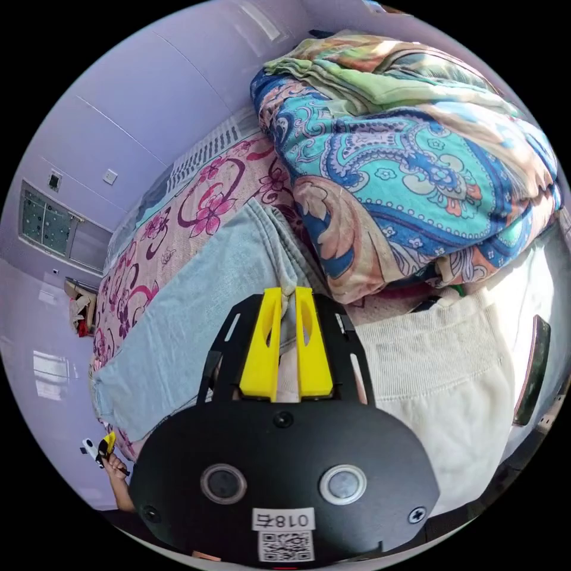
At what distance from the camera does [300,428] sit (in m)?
0.042

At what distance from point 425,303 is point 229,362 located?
0.611ft

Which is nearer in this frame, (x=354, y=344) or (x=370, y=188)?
(x=354, y=344)

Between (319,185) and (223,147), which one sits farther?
(223,147)

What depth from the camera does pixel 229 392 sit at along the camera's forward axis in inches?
2.28

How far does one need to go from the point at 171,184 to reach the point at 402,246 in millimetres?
871

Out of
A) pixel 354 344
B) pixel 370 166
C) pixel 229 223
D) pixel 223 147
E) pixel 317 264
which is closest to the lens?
pixel 354 344

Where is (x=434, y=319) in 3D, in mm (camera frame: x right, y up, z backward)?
(141, -25, -123)

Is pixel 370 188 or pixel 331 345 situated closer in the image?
pixel 331 345

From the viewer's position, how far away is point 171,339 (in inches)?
11.02

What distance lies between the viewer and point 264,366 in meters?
0.069

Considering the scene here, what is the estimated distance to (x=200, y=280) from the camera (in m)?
0.279

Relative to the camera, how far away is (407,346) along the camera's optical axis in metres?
0.130

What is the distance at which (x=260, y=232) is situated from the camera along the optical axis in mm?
237

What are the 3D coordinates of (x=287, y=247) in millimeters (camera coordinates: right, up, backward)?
(1, 60, -219)

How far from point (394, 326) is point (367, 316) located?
1.45 inches

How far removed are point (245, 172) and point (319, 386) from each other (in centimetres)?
42.0

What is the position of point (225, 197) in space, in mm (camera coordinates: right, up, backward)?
(-135, 209, -321)

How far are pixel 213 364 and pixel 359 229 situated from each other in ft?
0.432

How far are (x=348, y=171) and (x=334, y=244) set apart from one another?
2.73 inches

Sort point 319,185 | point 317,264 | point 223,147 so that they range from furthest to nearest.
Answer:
point 223,147
point 317,264
point 319,185

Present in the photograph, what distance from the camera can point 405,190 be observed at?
0.092 m

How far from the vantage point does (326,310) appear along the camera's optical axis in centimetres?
9.7
